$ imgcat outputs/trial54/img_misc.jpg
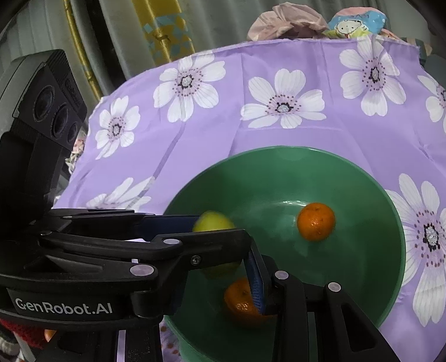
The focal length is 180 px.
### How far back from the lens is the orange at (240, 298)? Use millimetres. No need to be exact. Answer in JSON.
{"value_mm": 117}

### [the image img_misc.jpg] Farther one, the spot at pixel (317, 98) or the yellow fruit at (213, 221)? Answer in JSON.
{"value": "spot at pixel (317, 98)"}

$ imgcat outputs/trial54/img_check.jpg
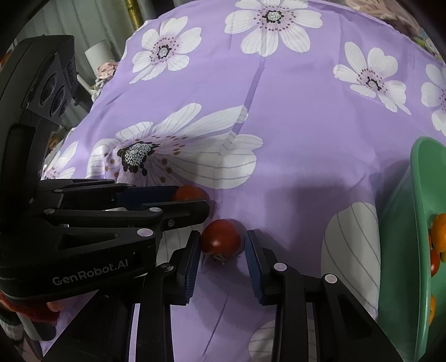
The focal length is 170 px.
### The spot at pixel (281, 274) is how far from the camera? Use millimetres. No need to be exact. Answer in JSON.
{"value_mm": 69}

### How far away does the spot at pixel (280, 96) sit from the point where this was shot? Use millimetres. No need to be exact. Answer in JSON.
{"value_mm": 218}

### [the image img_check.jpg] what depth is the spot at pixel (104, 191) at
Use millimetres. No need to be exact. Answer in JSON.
{"value_mm": 107}

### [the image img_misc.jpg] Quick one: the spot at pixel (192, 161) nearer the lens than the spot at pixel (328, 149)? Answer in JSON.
{"value": false}

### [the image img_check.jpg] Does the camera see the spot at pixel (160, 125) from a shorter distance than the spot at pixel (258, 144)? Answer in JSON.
{"value": false}

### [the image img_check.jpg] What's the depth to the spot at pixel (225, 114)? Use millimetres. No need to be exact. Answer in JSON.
{"value_mm": 205}

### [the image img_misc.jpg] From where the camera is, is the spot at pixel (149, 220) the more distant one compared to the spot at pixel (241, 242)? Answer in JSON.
{"value": true}

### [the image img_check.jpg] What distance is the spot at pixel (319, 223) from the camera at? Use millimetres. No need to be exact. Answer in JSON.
{"value_mm": 102}

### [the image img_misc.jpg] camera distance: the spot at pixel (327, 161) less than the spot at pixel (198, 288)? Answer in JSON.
{"value": false}

